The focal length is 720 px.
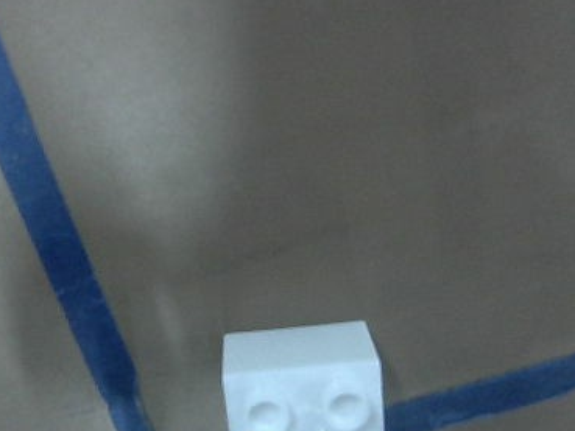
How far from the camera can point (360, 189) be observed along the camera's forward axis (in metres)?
0.152

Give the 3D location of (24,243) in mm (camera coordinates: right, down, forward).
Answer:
(-56, 6, 151)

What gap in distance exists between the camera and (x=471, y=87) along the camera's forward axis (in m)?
0.148

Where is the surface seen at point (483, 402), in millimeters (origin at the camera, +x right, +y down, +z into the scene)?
(46, 44, 170)

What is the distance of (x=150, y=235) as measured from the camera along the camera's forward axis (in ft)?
0.501

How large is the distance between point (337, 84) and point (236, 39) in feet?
0.072

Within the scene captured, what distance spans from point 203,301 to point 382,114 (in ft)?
0.182

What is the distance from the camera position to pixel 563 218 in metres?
0.157

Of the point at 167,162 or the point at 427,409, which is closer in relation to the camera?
the point at 167,162

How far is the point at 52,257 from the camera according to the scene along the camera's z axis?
15.3 centimetres

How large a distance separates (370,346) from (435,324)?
18mm

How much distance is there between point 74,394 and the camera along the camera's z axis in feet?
0.534

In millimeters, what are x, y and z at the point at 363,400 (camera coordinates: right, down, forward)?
(16, 38, 148)

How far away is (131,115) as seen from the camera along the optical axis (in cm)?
14.5

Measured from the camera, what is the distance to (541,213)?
156mm

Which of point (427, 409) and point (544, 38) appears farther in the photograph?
point (427, 409)

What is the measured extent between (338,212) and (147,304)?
4.6 cm

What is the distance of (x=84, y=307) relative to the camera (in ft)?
0.514

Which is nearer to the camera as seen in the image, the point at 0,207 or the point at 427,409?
the point at 0,207

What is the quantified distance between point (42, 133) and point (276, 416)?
7.5 cm

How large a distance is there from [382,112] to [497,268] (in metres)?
0.044
